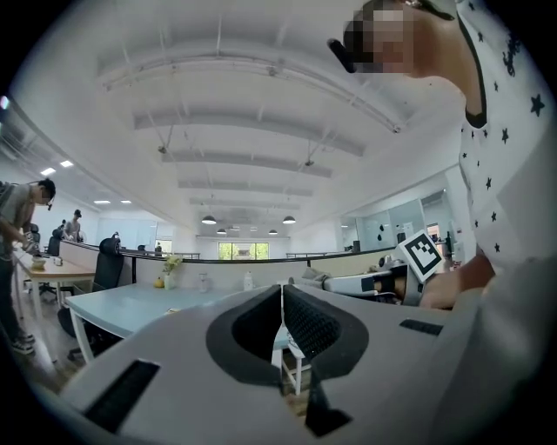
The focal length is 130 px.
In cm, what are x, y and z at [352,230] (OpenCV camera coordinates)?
(311.0, 41.8, 521.4)

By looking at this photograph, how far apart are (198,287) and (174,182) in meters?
4.760

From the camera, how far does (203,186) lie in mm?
4542

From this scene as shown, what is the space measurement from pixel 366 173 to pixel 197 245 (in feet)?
23.985

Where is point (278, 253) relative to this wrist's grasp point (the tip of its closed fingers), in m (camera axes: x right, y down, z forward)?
(-0.036, 1.422, 5.754)

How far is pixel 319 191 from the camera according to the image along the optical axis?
17.521 ft

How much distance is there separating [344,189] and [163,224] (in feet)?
23.507

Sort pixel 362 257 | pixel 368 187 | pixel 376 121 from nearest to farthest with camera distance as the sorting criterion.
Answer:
1. pixel 362 257
2. pixel 376 121
3. pixel 368 187

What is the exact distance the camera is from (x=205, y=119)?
2.038m

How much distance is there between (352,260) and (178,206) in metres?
5.838

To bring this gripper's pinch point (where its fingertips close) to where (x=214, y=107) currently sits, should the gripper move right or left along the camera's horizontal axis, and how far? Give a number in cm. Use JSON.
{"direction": "left", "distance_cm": 126.8}

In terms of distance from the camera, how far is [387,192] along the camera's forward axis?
2588mm

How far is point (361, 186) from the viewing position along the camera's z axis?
336.5cm

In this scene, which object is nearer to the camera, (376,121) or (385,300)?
(385,300)

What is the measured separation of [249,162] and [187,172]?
7.458 feet

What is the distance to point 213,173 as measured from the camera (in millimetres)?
4141

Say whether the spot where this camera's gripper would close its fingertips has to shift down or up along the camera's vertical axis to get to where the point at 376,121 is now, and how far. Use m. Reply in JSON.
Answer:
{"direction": "up", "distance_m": 2.064}

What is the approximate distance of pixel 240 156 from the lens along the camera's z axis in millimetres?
3606

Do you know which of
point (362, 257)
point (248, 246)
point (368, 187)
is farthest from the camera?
point (248, 246)

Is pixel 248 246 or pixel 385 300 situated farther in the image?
pixel 248 246

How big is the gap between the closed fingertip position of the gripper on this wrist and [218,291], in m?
1.152

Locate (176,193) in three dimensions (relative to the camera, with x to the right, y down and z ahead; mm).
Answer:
(-3894, -1047, 4156)

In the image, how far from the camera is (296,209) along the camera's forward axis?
6.775 m

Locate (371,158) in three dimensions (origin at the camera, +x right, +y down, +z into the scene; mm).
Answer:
(2539, -1738, 3009)

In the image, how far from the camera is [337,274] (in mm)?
1412

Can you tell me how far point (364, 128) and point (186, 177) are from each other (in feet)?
18.254
